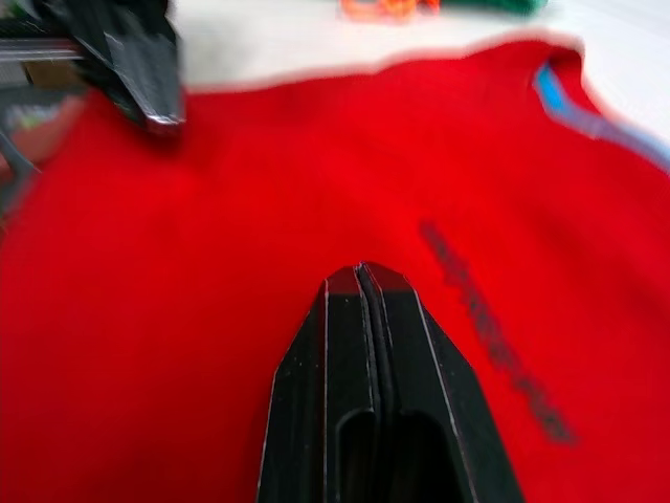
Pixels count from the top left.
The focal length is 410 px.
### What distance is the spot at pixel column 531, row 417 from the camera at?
Relative to the camera, the spot at pixel column 531, row 417 sits at a depth of 3.2in.

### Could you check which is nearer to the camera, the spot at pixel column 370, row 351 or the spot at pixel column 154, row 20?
Between the spot at pixel column 154, row 20 and the spot at pixel column 370, row 351, the nearer to the camera turns out to be the spot at pixel column 370, row 351.

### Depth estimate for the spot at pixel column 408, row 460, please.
The scene depth at the spot at pixel column 408, row 460 is 2.2in.

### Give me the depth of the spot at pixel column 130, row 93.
The estimated depth of the spot at pixel column 130, row 93 from the camera is 5.0in.

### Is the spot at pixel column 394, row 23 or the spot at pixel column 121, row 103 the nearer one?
The nearer to the camera, of the spot at pixel column 394, row 23 and the spot at pixel column 121, row 103, is the spot at pixel column 121, row 103.

